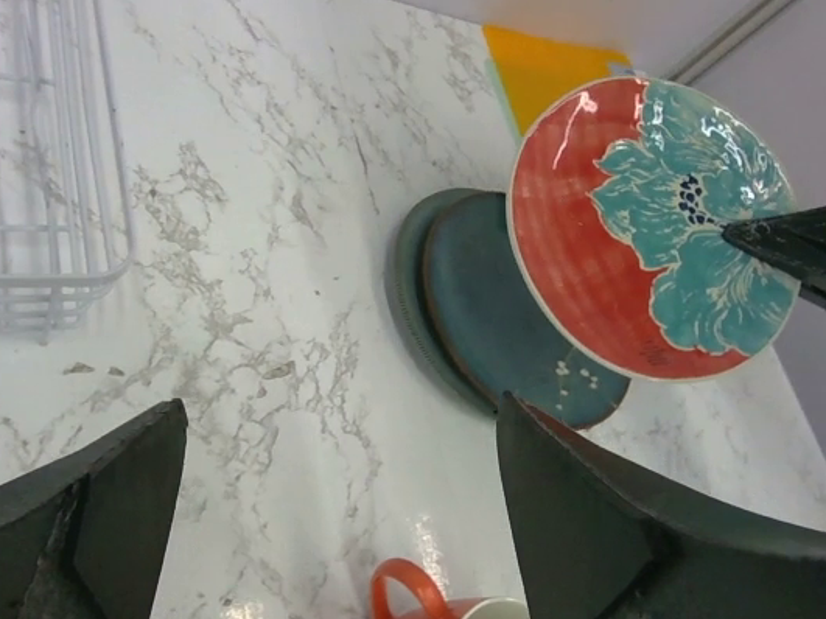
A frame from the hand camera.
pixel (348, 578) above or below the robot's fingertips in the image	below
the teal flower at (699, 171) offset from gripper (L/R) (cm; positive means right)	25.5
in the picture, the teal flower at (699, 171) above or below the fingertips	above
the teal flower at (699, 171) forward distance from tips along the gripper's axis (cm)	28.7
